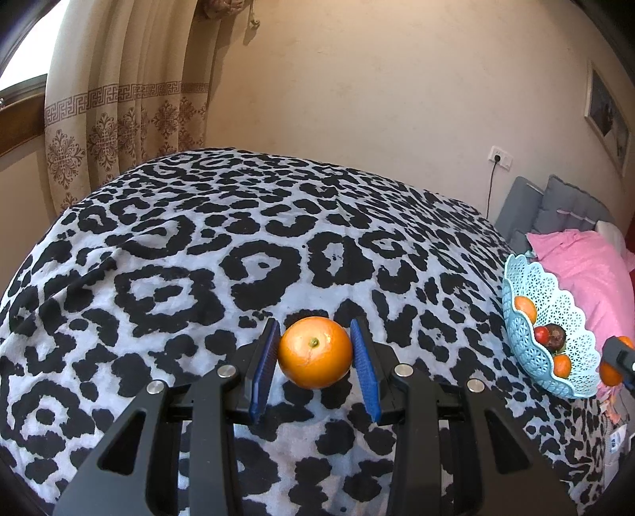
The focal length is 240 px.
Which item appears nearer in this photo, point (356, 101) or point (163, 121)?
point (163, 121)

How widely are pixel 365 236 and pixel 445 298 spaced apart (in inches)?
4.54

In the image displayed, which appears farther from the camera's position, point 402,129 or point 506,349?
point 402,129

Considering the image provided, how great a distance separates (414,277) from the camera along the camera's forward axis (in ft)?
0.806

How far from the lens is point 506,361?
0.176 m

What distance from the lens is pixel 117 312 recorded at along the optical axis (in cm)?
13.8

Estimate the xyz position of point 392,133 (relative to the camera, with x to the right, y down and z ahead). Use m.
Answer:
(0.362, -0.599, 0.984)

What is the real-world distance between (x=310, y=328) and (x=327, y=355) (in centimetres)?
1.4

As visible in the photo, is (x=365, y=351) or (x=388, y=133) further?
(x=388, y=133)

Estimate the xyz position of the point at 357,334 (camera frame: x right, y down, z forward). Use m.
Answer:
(0.019, 0.032, 0.106)

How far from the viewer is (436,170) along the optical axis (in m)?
1.061

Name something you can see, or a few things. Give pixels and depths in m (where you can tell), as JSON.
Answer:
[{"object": "patterned curtain", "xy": [119, 119]}, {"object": "leopard-print blanket", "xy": [238, 258], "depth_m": 0.212}, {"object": "basket", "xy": [563, 309]}]

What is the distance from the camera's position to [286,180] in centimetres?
35.7

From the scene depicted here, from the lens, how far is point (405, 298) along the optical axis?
0.721ft

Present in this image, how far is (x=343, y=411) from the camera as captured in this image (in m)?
0.132

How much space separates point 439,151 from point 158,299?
49.57 inches

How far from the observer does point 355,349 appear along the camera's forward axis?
106 mm

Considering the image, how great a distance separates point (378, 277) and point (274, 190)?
0.188m
